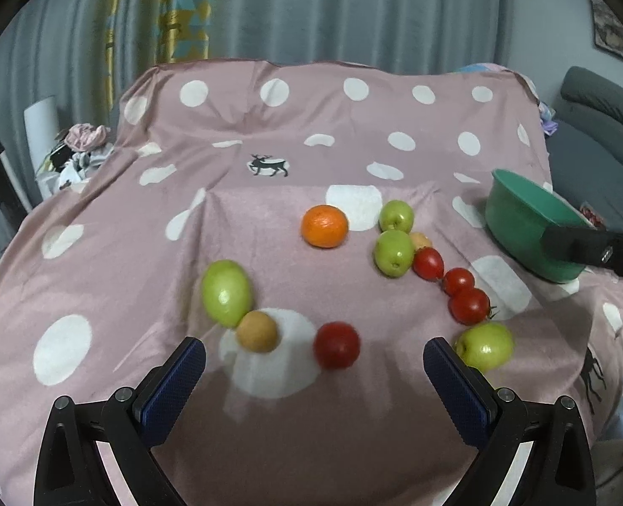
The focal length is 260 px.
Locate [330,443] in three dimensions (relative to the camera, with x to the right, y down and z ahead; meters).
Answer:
(0.010, 0.100, 0.109)

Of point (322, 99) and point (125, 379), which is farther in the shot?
point (322, 99)

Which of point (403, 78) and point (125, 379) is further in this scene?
point (403, 78)

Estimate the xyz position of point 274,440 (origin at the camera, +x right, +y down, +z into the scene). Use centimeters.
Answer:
(-2.0, 9.7, 10.8)

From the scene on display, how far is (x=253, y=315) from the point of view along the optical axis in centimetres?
15.2

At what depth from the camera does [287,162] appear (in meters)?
0.416

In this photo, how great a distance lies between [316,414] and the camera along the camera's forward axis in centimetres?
12.4

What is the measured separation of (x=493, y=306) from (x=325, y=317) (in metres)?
0.144

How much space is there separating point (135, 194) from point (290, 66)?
46.3 cm

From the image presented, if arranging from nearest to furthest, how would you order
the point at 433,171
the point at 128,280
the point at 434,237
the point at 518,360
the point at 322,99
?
the point at 518,360, the point at 128,280, the point at 434,237, the point at 433,171, the point at 322,99

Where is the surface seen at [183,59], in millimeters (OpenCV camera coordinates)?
(-473, -721, 673)

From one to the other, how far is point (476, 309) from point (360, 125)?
52.3 cm

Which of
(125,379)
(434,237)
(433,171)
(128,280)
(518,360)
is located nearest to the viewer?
(125,379)

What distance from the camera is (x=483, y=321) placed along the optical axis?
171 millimetres

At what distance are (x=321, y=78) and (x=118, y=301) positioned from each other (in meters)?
0.610

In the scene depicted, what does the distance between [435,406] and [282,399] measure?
94mm

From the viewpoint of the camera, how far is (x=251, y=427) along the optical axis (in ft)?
0.367

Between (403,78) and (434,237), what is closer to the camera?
(434,237)

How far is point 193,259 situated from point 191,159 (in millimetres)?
303

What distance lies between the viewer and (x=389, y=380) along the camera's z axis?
143 mm

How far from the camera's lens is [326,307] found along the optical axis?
0.190 m

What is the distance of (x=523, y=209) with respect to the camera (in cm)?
22.4

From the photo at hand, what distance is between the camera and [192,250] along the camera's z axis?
0.188 meters
